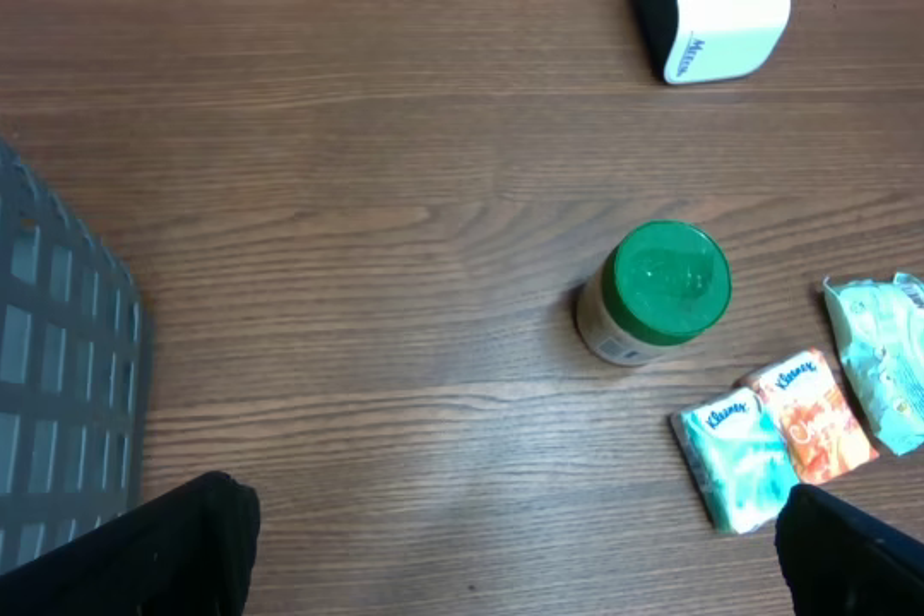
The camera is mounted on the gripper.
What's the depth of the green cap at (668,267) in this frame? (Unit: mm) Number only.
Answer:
293
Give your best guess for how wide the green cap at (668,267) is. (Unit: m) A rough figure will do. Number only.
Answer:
0.07
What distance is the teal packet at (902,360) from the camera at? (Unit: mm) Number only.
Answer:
360
